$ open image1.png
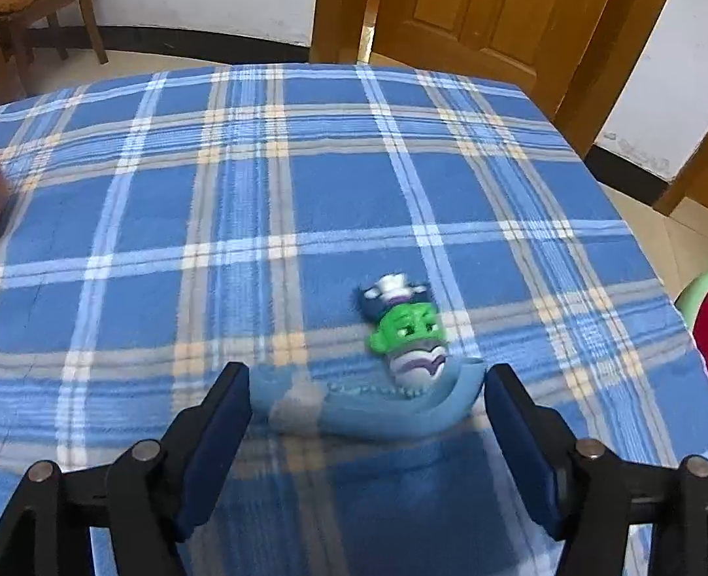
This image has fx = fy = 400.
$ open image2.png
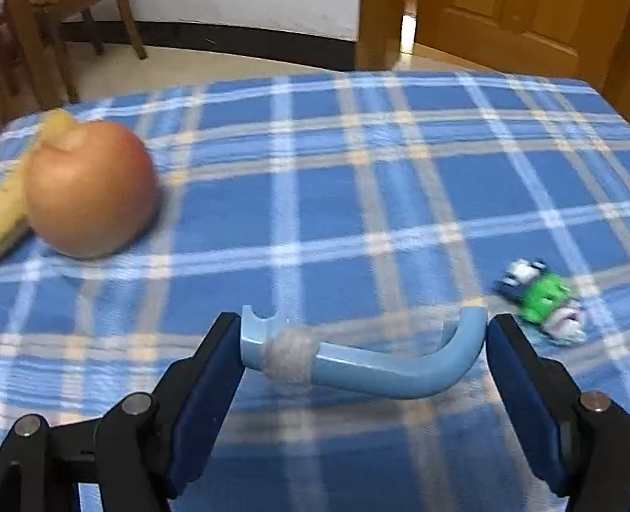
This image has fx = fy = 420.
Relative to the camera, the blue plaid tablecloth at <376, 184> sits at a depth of 23.3cm.
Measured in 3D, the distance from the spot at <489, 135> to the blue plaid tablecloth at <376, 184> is 9.8cm.
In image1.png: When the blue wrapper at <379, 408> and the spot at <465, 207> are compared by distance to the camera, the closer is the blue wrapper at <379, 408>.
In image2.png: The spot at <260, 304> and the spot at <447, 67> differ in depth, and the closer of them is the spot at <260, 304>.
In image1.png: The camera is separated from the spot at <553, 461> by 7.1cm.
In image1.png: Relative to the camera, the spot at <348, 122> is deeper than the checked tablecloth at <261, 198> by 4.3cm.
